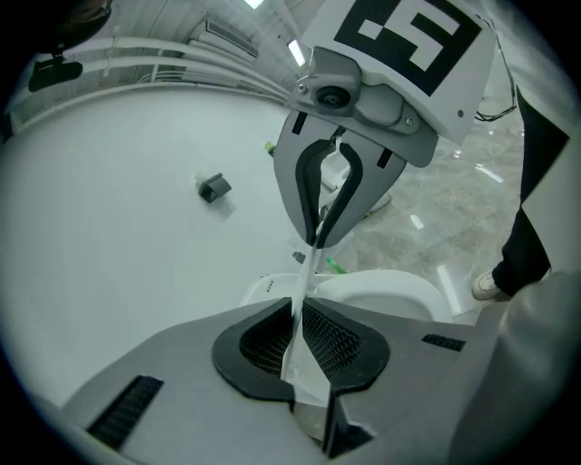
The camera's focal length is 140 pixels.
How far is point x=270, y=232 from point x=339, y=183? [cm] 69.0
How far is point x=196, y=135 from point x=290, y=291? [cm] 133.0
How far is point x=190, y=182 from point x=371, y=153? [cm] 97.7
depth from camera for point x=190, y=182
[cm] 71.2
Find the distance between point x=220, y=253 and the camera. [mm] 695
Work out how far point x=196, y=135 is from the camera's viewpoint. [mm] 859
